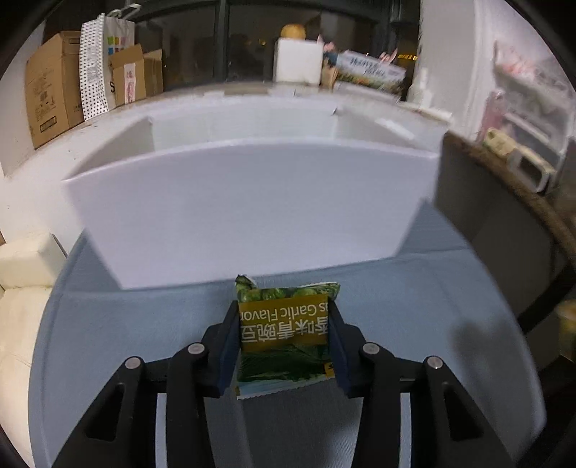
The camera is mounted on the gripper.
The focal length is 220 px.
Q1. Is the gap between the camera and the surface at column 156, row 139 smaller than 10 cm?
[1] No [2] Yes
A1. 1

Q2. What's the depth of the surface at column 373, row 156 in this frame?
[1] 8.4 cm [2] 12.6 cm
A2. 2

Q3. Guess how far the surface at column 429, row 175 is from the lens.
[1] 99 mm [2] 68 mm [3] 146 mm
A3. 3

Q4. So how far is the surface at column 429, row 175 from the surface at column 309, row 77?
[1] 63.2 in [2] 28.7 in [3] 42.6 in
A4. 2

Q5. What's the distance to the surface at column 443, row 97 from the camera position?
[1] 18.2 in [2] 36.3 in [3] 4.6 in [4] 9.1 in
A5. 1

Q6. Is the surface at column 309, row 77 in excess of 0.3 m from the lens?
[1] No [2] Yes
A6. 2

